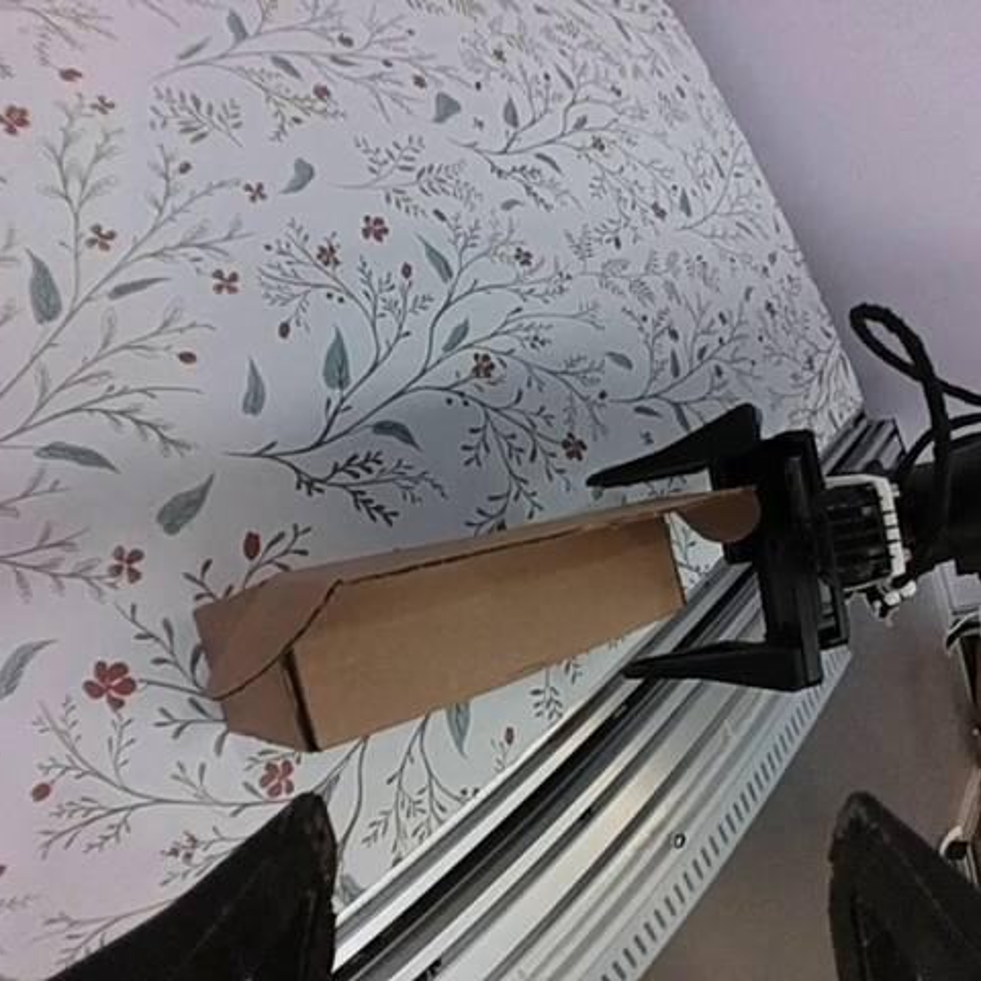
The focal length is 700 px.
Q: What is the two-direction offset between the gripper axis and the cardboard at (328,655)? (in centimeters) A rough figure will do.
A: left 7 / down 4
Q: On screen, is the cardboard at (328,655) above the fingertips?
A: yes
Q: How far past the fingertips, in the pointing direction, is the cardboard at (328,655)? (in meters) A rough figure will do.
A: 0.09
